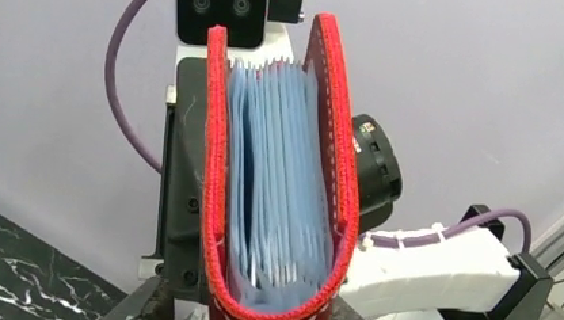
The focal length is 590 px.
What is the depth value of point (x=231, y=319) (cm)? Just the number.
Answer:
9.1
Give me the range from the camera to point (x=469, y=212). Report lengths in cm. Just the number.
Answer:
53.9
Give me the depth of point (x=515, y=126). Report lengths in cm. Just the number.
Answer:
71.8
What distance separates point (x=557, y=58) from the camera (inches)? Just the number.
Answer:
27.2
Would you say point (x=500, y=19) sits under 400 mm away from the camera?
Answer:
No.
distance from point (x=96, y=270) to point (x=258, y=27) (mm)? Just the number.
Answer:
582
